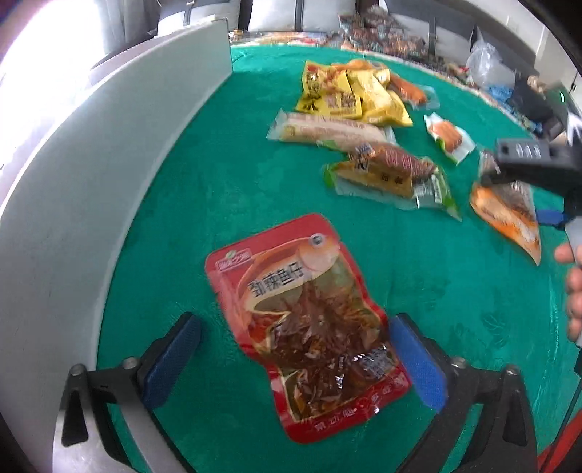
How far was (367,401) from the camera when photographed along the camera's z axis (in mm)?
96

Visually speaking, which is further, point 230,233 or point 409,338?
point 230,233

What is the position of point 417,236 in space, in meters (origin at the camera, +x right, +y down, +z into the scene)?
(0.092, -0.010, 0.148)

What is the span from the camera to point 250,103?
0.730 feet

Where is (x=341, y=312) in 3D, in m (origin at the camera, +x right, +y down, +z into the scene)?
(0.025, 0.032, 0.112)

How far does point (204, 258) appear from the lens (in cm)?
14.1

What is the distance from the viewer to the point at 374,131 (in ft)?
0.59

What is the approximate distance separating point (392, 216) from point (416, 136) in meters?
0.13

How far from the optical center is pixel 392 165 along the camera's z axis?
151mm

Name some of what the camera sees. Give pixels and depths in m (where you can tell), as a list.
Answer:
- brown meat pack (393, 174): 0.154 m
- pale board (91, 174)
- green cloth (225, 182): 0.167 m
- long bread pack (327, 130): 0.175 m
- red fish-snack pouch (305, 317): 0.110 m

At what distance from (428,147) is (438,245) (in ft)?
0.42

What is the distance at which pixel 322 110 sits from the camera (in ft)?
0.68

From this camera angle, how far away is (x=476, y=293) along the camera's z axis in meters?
0.13

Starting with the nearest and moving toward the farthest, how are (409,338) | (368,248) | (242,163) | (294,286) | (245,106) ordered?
1. (409,338)
2. (294,286)
3. (368,248)
4. (242,163)
5. (245,106)

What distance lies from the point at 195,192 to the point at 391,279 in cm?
15.9

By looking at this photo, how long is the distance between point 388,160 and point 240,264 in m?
0.13

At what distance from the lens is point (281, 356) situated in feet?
0.34

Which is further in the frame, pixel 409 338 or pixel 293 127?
pixel 293 127
